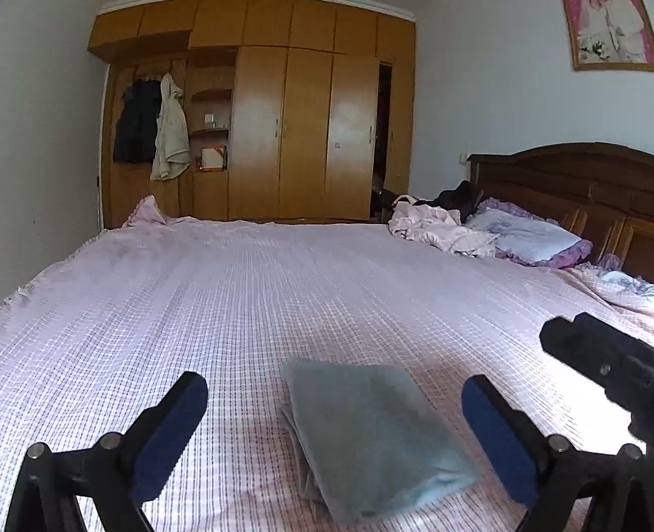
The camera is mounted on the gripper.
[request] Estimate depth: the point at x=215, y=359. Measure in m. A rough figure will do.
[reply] 0.4 m.
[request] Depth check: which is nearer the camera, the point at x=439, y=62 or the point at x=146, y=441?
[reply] The point at x=146, y=441.
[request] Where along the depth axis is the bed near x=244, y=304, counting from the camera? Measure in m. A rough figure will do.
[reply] 0.6 m.
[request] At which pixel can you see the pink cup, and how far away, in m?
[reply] Not in this picture.
